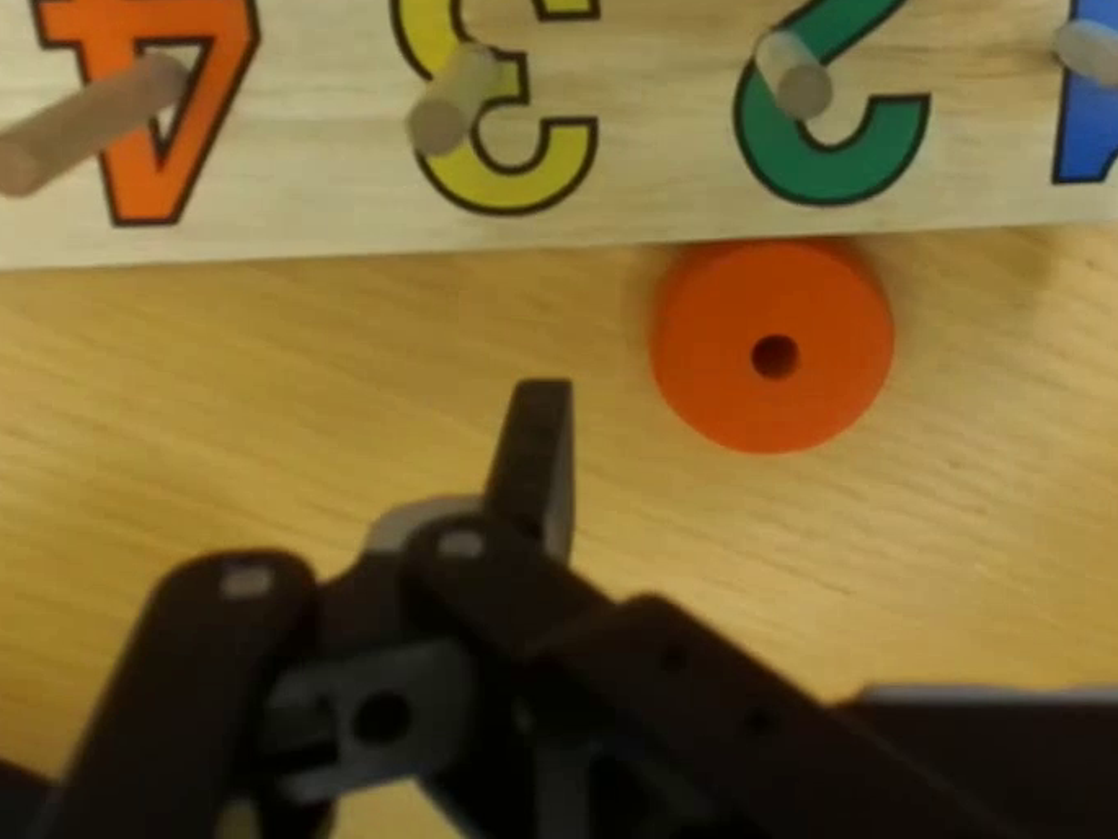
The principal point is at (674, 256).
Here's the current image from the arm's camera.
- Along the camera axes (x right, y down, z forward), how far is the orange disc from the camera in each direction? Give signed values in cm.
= (1.5, 0.8, 17.6)
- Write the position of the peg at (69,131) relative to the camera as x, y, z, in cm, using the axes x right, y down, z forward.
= (-6.4, -1.3, 12.7)
